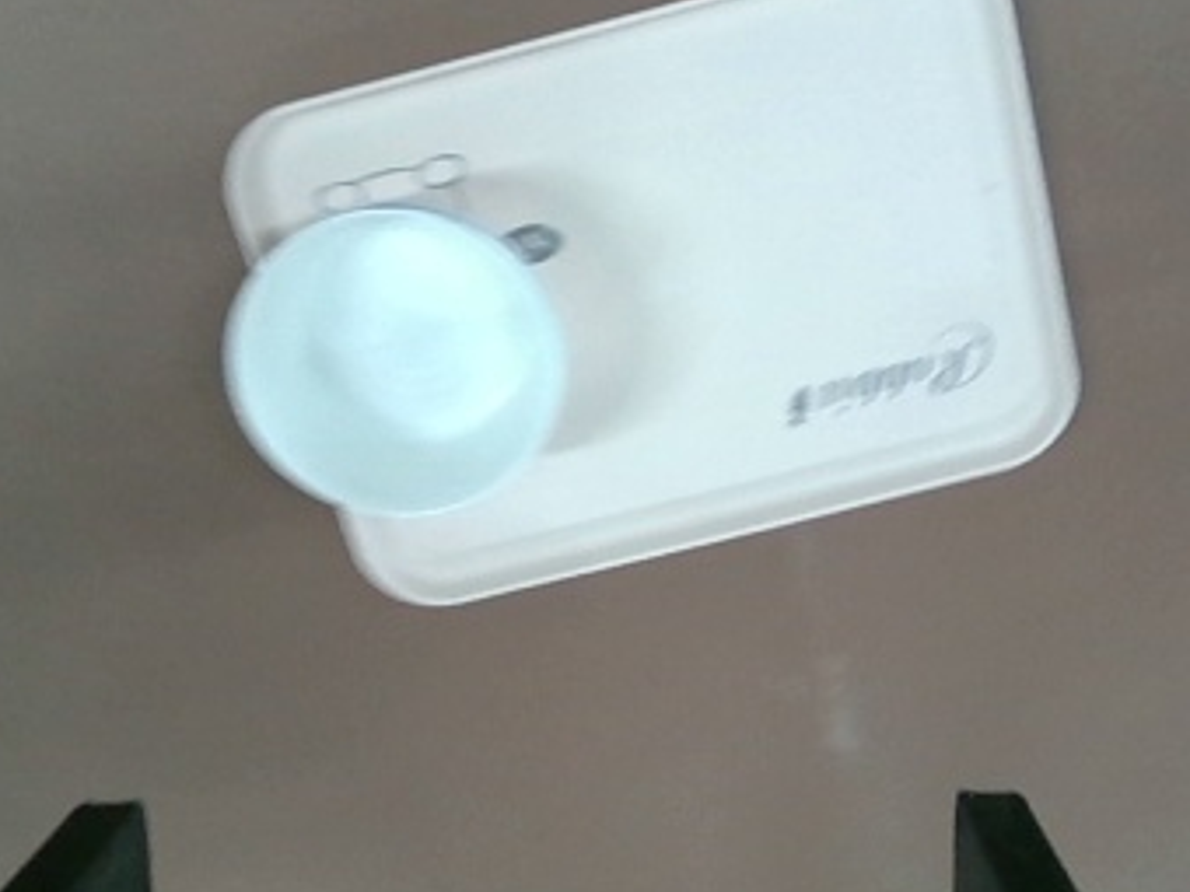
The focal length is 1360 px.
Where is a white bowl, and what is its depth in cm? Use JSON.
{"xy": [397, 344], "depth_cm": 53.3}
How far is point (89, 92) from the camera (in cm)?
51.8
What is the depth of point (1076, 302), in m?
0.555
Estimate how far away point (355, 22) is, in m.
0.513
